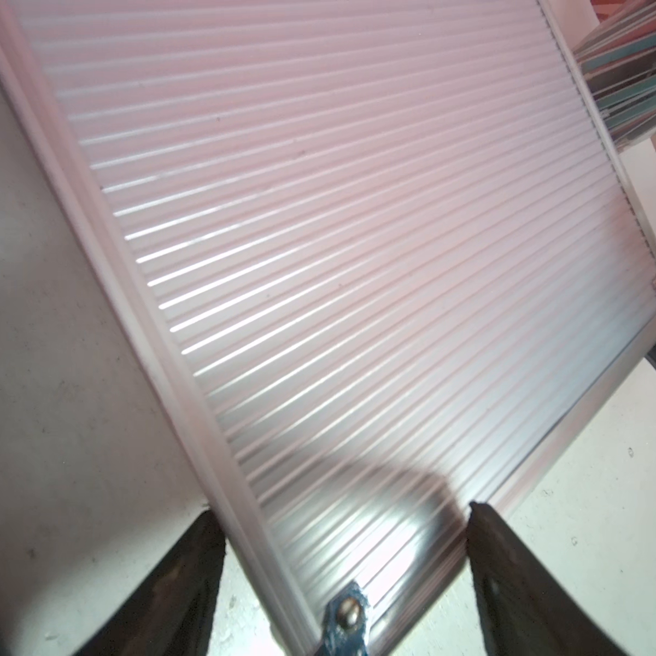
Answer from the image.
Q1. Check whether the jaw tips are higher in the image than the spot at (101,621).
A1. Yes.

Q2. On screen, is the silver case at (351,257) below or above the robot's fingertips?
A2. The silver case at (351,257) appears above the robot's fingertips in the image.

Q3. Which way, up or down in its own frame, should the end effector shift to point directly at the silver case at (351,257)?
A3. Move up.

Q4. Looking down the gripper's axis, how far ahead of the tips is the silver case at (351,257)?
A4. 2.7 centimetres from the fingertips.

